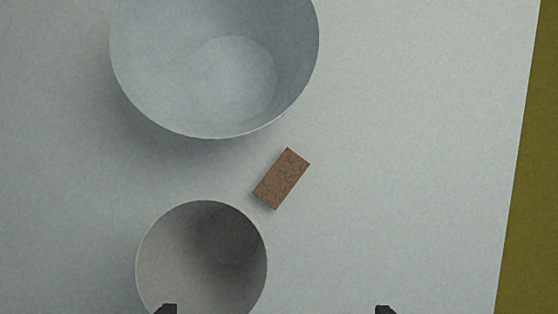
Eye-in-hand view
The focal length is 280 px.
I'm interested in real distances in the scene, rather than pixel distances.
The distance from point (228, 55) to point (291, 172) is 15 cm.
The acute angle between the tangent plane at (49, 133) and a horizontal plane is 0 degrees.
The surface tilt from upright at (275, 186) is 90 degrees.
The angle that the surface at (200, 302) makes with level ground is 85 degrees.
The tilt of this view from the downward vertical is 7 degrees.
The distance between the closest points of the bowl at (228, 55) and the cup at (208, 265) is 5 cm.
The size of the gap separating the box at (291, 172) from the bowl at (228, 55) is 4 cm.
